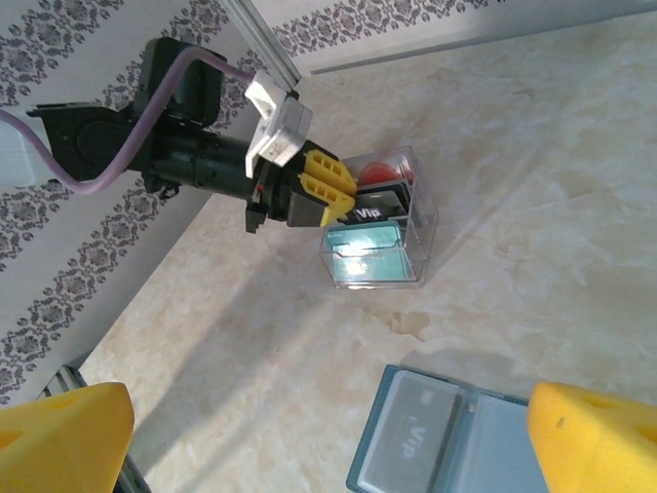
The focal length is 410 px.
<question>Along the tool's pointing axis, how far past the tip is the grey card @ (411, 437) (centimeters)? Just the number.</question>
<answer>14.7</answer>
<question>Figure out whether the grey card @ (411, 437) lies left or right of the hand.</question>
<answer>right</answer>
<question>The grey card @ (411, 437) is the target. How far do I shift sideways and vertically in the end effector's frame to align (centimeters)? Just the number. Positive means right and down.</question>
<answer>[6.3, 19.1]</answer>
